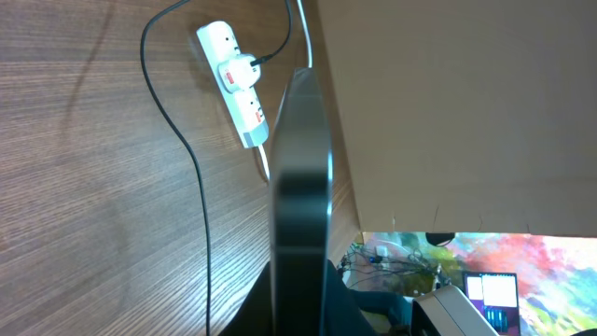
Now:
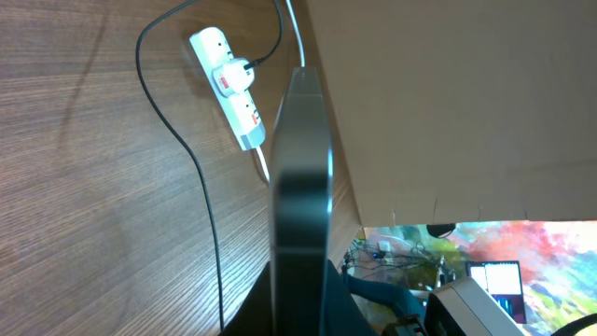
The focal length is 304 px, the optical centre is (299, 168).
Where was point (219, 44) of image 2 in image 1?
[227, 38]
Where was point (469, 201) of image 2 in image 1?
[471, 211]
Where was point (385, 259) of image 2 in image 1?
[382, 264]
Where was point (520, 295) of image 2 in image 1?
[516, 308]
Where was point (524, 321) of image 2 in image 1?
[518, 334]
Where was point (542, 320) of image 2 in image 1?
[536, 334]
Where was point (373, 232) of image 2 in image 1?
[371, 237]
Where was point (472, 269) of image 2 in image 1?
[469, 279]
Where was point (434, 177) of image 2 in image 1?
[436, 185]
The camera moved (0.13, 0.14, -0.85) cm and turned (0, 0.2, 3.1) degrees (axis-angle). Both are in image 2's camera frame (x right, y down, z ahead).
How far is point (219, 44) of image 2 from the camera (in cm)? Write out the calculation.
Match in image 1: (227, 38)
Lens distortion: small
With the camera's turn undone = (227, 38) rotated by (0, -0.2, -3.1) degrees = (219, 42)
Parallax in y = 42 - 44 = -2 px, too small to triangulate
Depth: about 48.0 cm
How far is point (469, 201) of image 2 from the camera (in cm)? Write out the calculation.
Match in image 1: (471, 211)
Lens distortion: small
With the camera's turn undone = (471, 211) rotated by (0, -0.2, -3.1) degrees = (472, 202)
Parallax in x = 472 - 469 = 3 px, too small to triangulate
Depth: about 80.6 cm
